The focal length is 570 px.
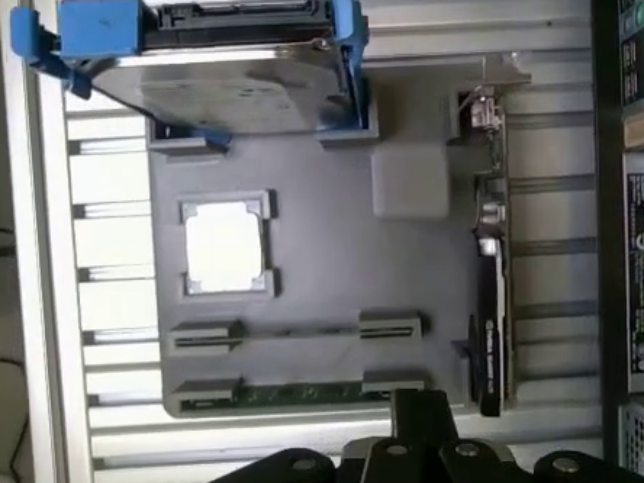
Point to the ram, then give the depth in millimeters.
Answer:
(298, 390), 346 millimeters

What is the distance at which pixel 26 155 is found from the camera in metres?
0.370

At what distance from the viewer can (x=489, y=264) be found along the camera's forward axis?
0.876ft

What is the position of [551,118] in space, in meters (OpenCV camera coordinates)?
(0.142, -0.076, 0.340)

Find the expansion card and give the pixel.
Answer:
[489,267]

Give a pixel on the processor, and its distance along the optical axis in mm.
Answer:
(226, 244), 339 mm

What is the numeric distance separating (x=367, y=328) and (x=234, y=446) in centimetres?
12.1

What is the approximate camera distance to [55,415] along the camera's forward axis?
1.253 feet

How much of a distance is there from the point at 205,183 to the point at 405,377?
0.546 feet

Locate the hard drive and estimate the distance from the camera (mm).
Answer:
[203, 67], 209 mm

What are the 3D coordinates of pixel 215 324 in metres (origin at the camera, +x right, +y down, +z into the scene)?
(-0.062, 0.049, 0.344)

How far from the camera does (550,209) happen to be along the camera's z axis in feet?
1.124

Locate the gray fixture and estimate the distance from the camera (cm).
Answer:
(347, 202), 34.4 cm

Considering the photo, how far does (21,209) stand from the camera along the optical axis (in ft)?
1.220

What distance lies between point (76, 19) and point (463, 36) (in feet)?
0.755

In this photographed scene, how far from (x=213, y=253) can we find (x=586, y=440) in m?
0.259

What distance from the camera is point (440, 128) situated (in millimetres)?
338

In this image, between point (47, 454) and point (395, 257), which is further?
point (47, 454)

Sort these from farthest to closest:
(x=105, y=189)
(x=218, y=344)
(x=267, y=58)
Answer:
(x=105, y=189)
(x=218, y=344)
(x=267, y=58)

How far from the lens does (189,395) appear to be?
0.337 meters

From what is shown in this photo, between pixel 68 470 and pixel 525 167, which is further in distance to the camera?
pixel 68 470

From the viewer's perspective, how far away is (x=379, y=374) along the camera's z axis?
1.116 feet
